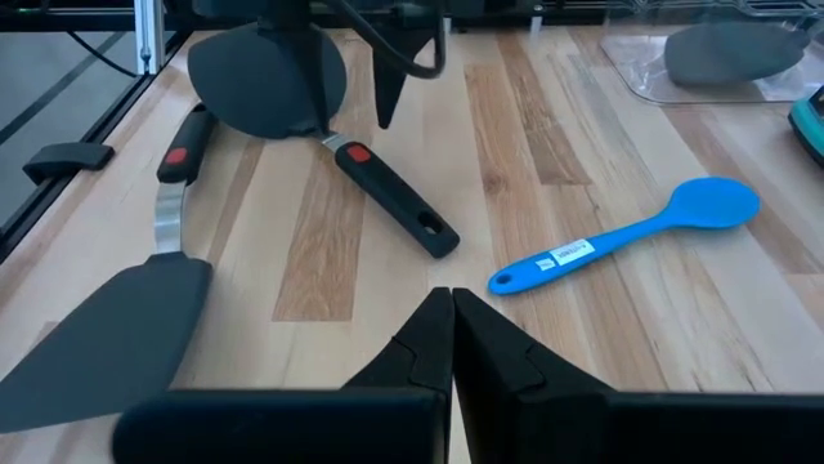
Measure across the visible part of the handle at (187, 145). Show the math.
Physical span ≈ 2.5 cm
Opposite edges: (173, 139), (203, 153)
Apparent span = √((203 - 173)² + (153 - 139)²) = 33 px
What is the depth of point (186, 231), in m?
0.286
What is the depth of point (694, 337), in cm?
22.9
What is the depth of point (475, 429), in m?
0.078
